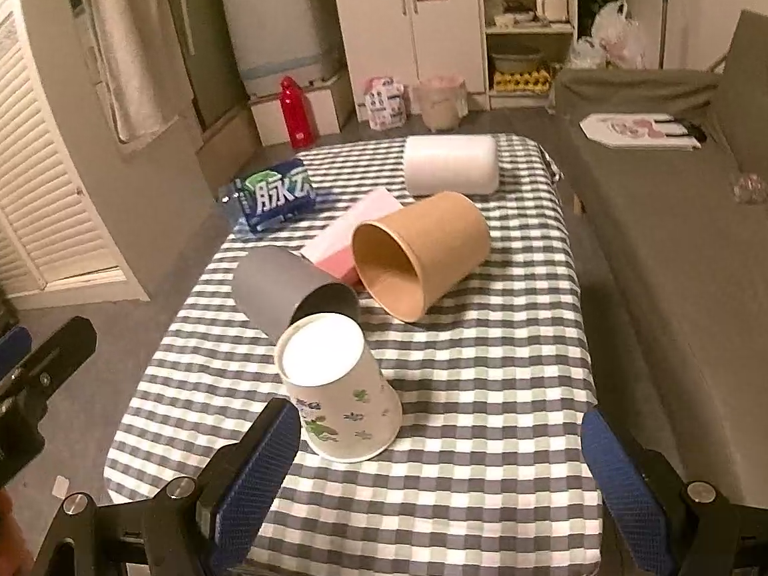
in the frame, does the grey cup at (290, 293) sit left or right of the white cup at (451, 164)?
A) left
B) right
A
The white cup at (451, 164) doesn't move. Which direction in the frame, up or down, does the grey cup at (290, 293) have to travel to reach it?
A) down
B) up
B
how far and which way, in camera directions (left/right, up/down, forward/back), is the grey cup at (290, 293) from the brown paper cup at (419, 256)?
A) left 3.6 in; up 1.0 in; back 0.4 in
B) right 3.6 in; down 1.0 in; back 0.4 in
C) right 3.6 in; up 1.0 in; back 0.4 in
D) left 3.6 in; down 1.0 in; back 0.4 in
D
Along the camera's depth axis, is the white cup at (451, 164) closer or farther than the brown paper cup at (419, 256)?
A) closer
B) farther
B
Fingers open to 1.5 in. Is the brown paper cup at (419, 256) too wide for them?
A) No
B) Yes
B
